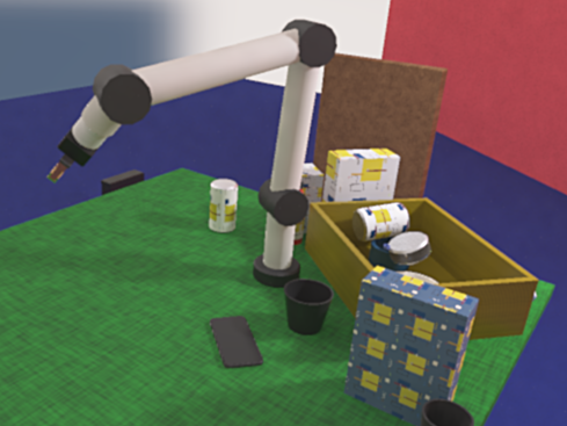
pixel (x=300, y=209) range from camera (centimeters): 119
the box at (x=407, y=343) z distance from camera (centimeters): 87
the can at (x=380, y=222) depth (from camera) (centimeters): 135
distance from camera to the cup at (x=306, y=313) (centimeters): 106
